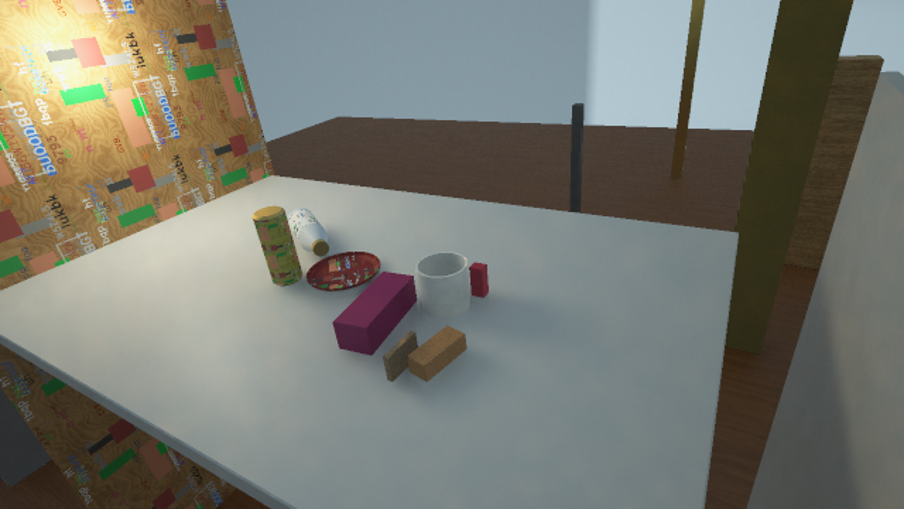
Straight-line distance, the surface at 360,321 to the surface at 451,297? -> Approximately 13.5 cm.
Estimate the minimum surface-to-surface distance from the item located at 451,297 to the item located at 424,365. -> Approximately 5.3 cm.
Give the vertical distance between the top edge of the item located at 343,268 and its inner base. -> Approximately 1.0 cm.
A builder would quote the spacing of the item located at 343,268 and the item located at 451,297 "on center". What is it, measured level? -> Approximately 22.1 cm.
